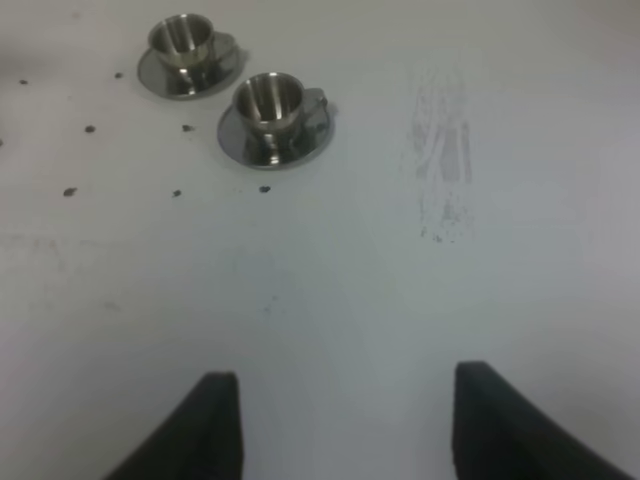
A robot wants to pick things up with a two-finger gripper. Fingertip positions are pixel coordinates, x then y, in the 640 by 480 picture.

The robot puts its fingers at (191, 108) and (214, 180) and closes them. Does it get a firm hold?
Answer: No

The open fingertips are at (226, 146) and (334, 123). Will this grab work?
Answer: Yes

